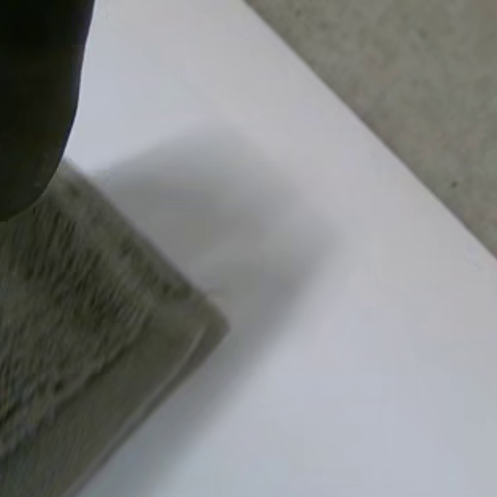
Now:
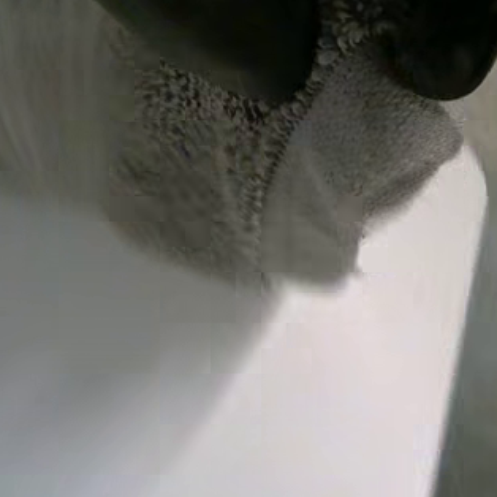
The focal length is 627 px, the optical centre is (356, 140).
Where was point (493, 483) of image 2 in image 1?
out of view
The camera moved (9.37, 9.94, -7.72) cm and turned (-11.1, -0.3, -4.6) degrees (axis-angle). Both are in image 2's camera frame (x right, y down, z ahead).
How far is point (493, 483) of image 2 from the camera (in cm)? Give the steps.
In image 1: out of view, so can't triangulate
Estimated depth ≈ 78.3 cm
